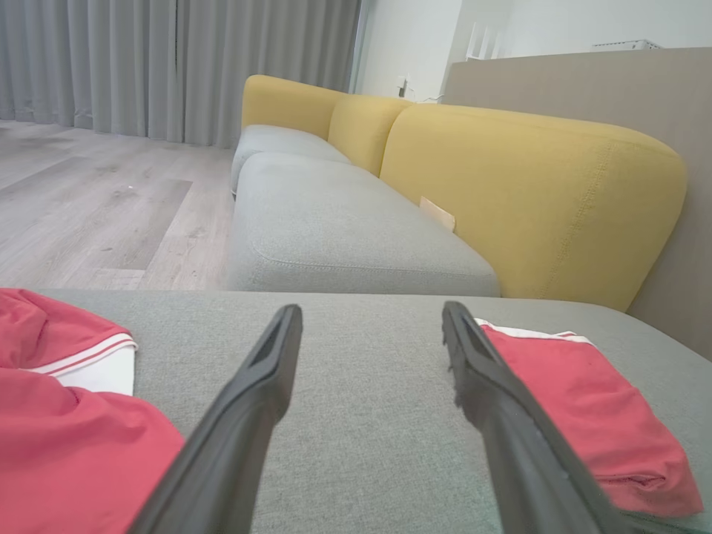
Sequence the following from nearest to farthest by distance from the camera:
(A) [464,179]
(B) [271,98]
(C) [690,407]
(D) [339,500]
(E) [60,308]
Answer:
(D) [339,500], (E) [60,308], (C) [690,407], (A) [464,179], (B) [271,98]

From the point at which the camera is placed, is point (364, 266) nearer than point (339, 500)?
No

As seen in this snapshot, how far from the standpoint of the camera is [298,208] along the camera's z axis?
83.3cm

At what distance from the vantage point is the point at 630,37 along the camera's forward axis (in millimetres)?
1155

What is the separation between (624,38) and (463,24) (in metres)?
0.75

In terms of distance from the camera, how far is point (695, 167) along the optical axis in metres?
0.74

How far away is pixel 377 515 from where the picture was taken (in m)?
0.21

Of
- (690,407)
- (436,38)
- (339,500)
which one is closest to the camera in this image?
(339,500)

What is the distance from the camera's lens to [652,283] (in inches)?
31.55

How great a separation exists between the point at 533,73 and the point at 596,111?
0.34 meters

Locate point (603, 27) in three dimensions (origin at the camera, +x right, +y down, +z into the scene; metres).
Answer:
(0.884, -0.859, 1.255)

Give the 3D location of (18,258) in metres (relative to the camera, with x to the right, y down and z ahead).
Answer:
(-1.016, -0.026, 1.092)

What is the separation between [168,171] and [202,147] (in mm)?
1020

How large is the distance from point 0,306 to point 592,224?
0.85 meters

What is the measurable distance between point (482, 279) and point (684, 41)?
0.98 metres

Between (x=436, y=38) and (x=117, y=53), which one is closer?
(x=436, y=38)

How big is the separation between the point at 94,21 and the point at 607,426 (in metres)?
3.90

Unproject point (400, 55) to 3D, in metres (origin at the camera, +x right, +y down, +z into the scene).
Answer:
(0.282, -1.346, 2.339)

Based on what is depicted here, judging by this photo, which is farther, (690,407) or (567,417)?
(690,407)

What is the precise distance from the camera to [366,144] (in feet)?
5.93

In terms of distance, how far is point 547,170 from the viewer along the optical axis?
0.75 metres

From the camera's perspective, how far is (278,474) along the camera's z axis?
0.22 meters

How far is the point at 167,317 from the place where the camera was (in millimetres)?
365
